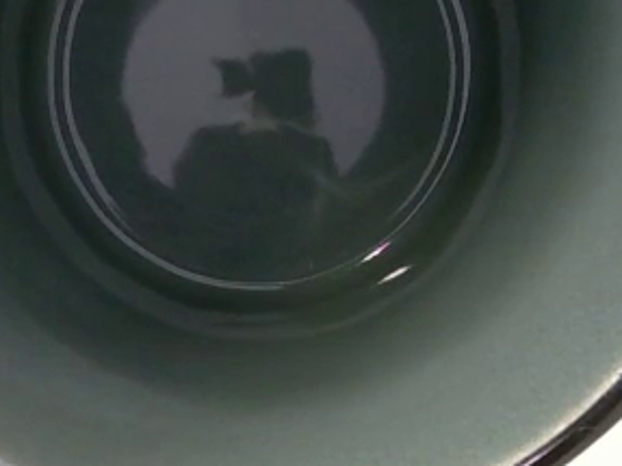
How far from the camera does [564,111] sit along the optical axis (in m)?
0.115

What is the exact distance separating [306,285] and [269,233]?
0.42 inches

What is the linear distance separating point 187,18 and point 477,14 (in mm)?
45

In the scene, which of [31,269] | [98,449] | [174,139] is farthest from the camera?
[174,139]

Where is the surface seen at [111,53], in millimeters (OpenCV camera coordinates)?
(-31, -28, 134)

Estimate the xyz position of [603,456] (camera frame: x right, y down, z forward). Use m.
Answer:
(0.177, 0.136, 0.519)

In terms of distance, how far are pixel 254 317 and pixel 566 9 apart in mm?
62

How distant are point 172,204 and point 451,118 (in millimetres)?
46

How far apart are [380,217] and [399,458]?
54mm

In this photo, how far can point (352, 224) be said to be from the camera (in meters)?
0.139

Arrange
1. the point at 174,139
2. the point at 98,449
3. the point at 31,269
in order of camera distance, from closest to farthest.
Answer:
the point at 98,449 → the point at 31,269 → the point at 174,139

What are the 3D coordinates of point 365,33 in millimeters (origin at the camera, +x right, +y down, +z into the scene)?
(8, -31, 136)

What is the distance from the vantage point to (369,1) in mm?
135

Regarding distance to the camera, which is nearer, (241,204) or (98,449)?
(98,449)

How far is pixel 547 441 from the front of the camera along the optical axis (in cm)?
8.3

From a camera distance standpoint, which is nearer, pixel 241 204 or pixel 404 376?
pixel 404 376

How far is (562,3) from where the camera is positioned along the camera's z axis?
11.4cm

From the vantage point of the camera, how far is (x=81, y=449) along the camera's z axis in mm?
92

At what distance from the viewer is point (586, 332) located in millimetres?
92

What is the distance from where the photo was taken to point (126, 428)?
0.099 m

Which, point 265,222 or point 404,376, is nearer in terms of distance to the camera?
point 404,376

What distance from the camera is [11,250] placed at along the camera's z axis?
0.381ft

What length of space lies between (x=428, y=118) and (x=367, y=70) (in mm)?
12
